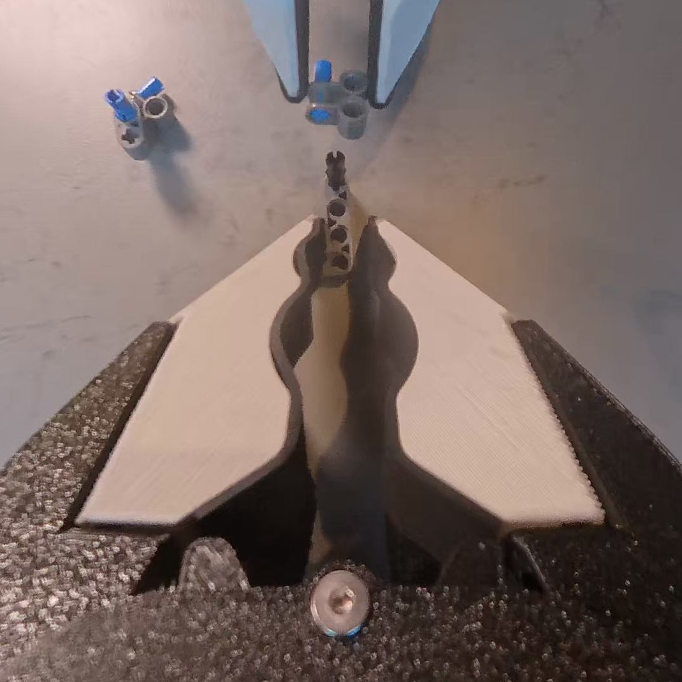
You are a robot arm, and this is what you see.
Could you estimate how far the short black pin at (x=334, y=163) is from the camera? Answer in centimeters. 15 cm.
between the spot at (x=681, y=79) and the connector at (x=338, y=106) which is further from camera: The spot at (x=681, y=79).
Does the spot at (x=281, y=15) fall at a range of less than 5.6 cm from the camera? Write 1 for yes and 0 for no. 0
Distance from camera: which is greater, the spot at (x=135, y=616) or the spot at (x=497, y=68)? The spot at (x=497, y=68).
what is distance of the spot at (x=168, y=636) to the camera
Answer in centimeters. 5 cm.
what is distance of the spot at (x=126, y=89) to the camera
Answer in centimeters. 16 cm.
